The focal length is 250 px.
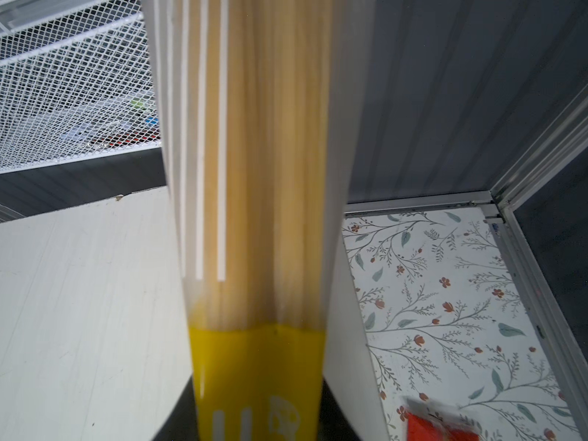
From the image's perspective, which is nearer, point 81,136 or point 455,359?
point 81,136

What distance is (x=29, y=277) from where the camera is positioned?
0.19 m

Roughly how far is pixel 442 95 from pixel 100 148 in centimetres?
44.3

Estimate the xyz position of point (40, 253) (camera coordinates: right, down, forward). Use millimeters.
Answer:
(-236, 29, 196)

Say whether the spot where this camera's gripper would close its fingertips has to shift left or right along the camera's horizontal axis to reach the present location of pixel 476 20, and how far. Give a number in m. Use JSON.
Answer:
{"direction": "right", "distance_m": 0.209}

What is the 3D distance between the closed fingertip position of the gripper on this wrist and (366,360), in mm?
67

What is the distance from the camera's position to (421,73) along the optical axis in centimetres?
34.0

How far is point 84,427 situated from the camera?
0.14 metres

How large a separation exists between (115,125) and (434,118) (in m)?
0.44

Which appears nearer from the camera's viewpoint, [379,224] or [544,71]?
[544,71]

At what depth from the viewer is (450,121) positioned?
1.346ft

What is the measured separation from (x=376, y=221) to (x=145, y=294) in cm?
47.5

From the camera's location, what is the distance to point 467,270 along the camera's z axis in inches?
19.29

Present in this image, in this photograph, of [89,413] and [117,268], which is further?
[117,268]

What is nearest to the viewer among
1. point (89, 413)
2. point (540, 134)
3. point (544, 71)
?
point (89, 413)

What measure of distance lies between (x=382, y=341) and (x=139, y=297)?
1.345ft

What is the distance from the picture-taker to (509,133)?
0.44 metres

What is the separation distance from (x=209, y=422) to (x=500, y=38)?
1.416ft

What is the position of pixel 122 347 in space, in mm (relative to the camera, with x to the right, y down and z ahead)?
(-117, 81, 154)

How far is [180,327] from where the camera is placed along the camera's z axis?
0.16 metres

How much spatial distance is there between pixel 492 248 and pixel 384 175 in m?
0.22

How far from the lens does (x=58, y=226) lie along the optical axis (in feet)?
0.68

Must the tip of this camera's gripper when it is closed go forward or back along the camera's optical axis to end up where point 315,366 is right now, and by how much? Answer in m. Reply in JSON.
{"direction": "back", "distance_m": 0.031}

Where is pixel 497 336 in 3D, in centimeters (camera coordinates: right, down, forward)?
(31.3, 16.9, 44.2)

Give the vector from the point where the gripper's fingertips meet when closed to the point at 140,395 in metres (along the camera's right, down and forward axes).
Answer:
(-0.079, 0.052, 0.047)

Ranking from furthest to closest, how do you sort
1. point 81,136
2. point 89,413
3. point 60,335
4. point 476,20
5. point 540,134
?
point 540,134 > point 476,20 > point 81,136 > point 60,335 > point 89,413

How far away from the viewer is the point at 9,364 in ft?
0.51
